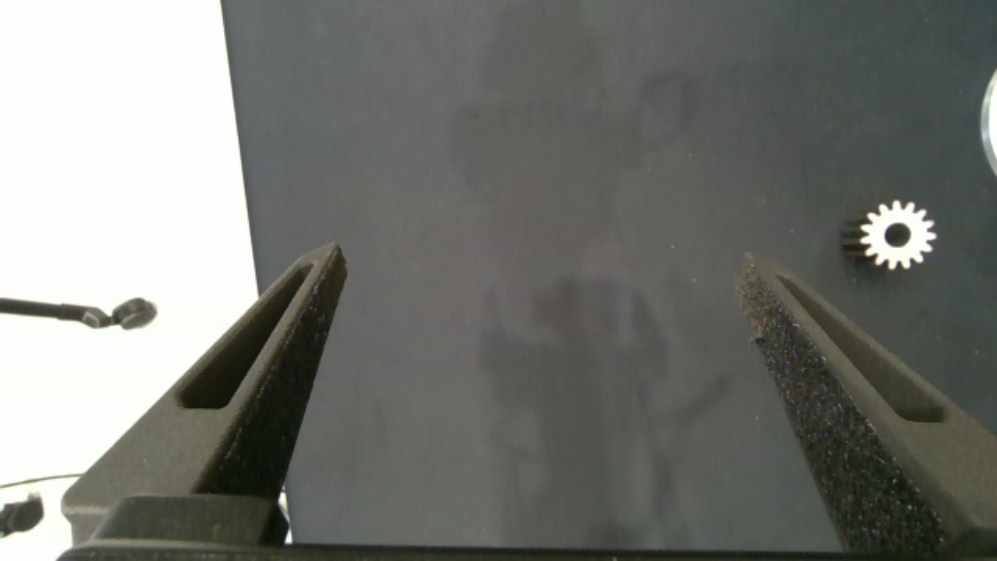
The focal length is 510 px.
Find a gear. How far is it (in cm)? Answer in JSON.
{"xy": [888, 239], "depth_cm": 32.5}
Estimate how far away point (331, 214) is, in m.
0.40
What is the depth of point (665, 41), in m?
0.36
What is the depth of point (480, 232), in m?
0.38
